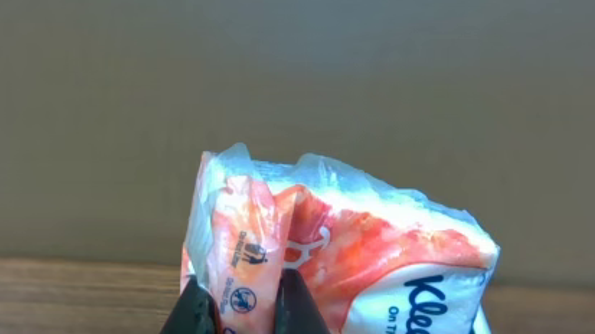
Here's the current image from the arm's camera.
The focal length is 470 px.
What's the z-distance of pixel x=196, y=53 from the camera in centimeters?
Answer: Measured from the camera, pixel x=196, y=53 is 21.2 cm away.
Is pixel x=500, y=173 or is pixel x=556, y=9 the farther one from the camera?
Answer: When pixel x=500, y=173 and pixel x=556, y=9 are compared by camera distance, the farther is pixel x=500, y=173.
distance camera pixel x=358, y=118
Report lengths in centimeters.
Answer: Looking through the camera, pixel x=358, y=118 is about 24.1 cm away.
Range to pixel x=9, y=2 in centimeters?
Answer: Measured from the camera, pixel x=9, y=2 is 18.9 cm away.
